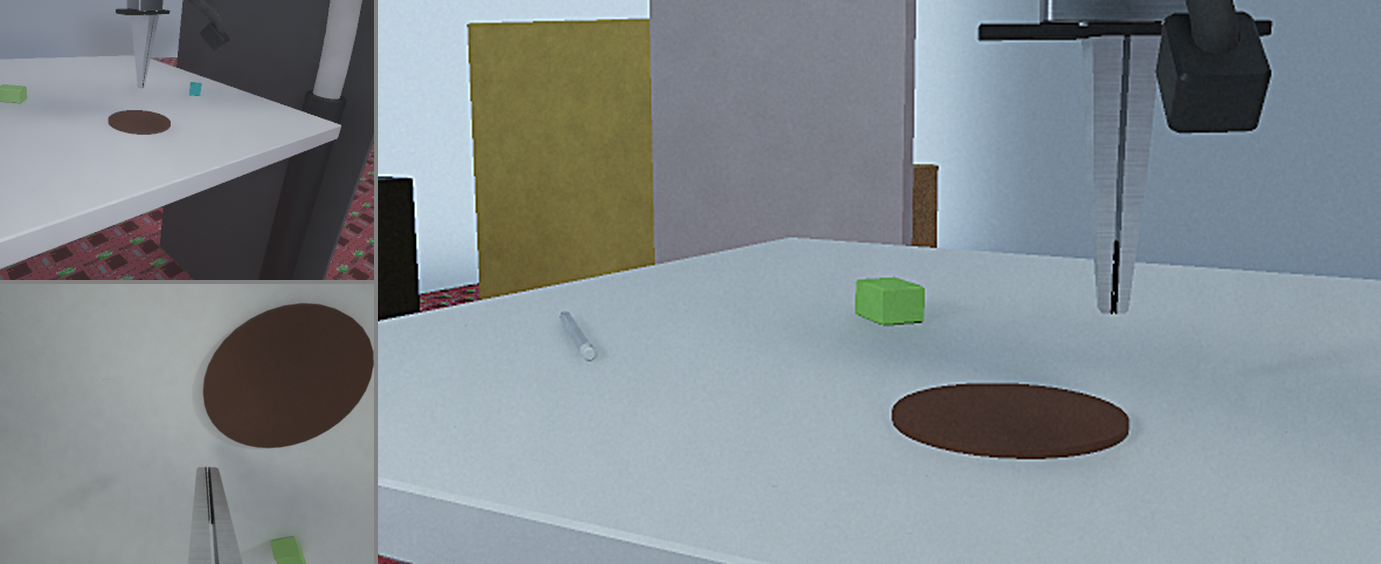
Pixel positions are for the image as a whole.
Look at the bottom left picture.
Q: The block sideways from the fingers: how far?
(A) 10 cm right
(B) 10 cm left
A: A
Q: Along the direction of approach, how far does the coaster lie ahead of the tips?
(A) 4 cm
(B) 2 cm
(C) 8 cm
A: A
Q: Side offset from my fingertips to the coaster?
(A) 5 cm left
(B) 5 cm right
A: B
